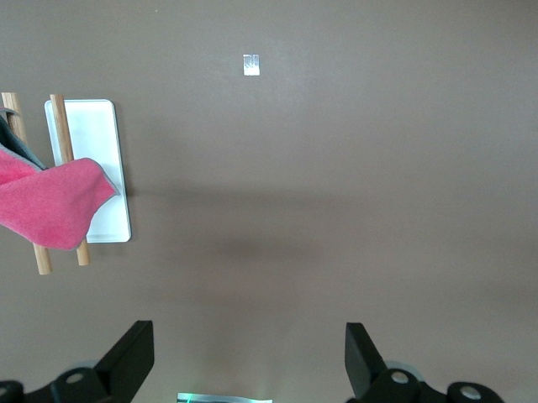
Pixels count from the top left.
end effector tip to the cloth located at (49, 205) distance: 15 in.
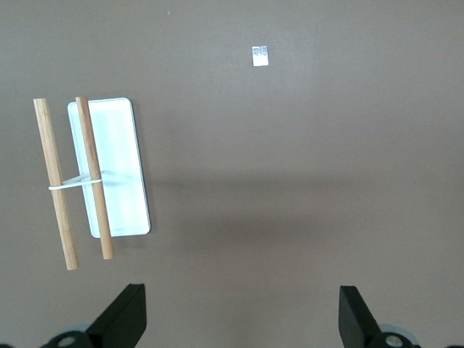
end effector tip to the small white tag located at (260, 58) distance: 18 in.
